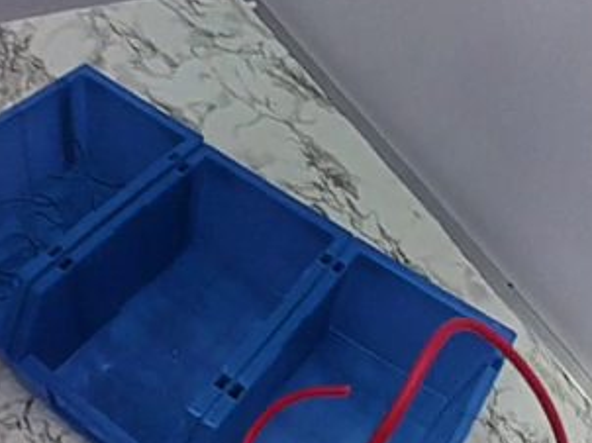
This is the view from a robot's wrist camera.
Is the surface at (x=177, y=259) in front of the surface at (x=373, y=122), as seen from the camera? Reply YES or NO. Answer: YES
Find the depth of the surface at (x=16, y=126). Measure in cm. Answer: 56.2 cm
what depth is the surface at (x=500, y=314) at
Measure in cm. Answer: 65.8 cm
